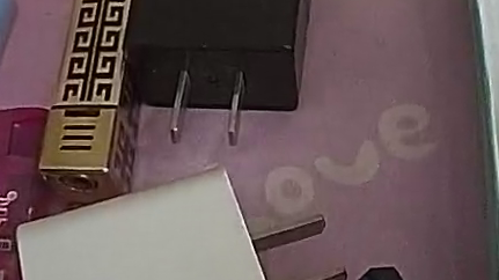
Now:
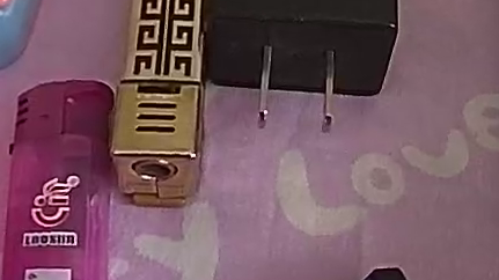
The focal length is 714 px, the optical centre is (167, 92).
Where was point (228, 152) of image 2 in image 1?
[155, 165]
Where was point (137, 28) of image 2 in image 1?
[69, 59]
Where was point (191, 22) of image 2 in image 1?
[115, 53]
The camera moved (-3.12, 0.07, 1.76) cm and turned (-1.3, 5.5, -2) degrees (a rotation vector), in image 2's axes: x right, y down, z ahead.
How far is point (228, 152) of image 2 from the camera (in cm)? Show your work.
Match in image 1: (155, 165)
Lens distortion: small
With the camera's turn undone = (155, 165) rotated by (1.3, -5.5, 2) degrees = (84, 147)
Shift in x = 84 − 228 = -144 px
Pixels from centre = 84 − 167 = -83 px
Depth = (focal length × move right − pixels from centre × move ahead) ÷ shift = (714 × (-3.12) − (-83) × 1.76) ÷ (-144) = (-2227.68 − (-146.08)) ÷ (-144) = -2081.6 ÷ (-144) = 14.5 cm
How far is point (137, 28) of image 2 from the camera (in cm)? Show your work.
Match in image 1: (69, 59)
Lens distortion: small
With the camera's turn undone = (69, 59) rotated by (1.3, -5.5, 2) degrees = (-1, 37)
Shift in x = -1 − 137 = -138 px
Pixels from centre = -1 − 167 = -168 px
Depth = (focal length × move right − pixels from centre × move ahead) ÷ shift = (714 × (-3.12) − (-168) × 1.76) ÷ (-138) = (-2227.68 − (-295.68)) ÷ (-138) = -1932 ÷ (-138) = 14.0 cm
